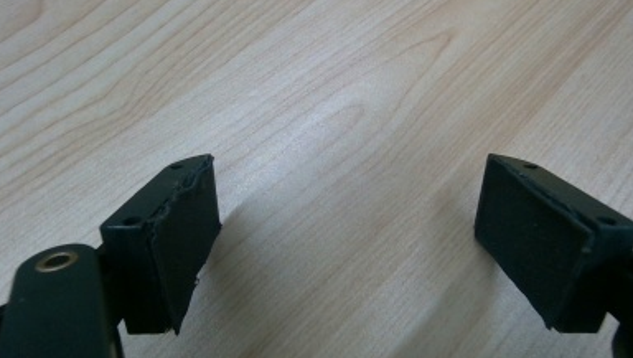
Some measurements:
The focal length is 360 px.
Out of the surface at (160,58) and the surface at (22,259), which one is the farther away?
In terms of distance to the camera, between the surface at (160,58) and the surface at (22,259) the larger belongs to the surface at (160,58).

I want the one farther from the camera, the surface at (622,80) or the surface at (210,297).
Of the surface at (622,80) and the surface at (210,297), the one sitting further away is the surface at (622,80).

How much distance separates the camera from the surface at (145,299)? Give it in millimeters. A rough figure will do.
Along the camera's viewing axis, the surface at (145,299) is 65 mm out.

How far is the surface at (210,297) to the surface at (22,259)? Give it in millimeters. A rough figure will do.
The direct distance between the surface at (210,297) and the surface at (22,259) works out to 56 mm.

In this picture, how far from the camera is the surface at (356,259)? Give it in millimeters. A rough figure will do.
Looking through the camera, the surface at (356,259) is about 100 mm away.

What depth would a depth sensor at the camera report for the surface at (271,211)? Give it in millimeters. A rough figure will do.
Seen from the camera, the surface at (271,211) lies at a depth of 107 mm.

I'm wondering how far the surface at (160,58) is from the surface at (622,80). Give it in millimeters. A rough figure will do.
In the real scene, the surface at (622,80) and the surface at (160,58) are separated by 165 mm, point to point.

